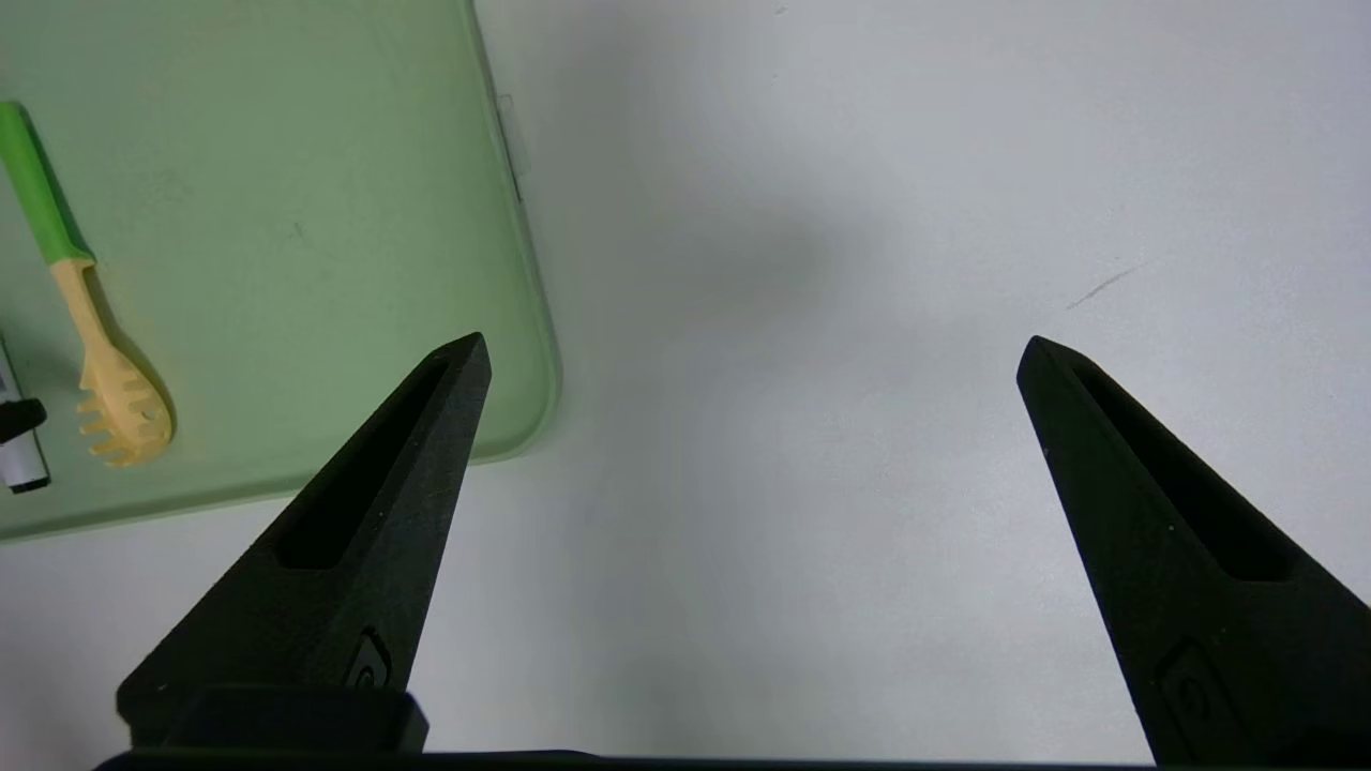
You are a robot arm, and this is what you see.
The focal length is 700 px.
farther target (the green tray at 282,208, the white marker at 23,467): white marker
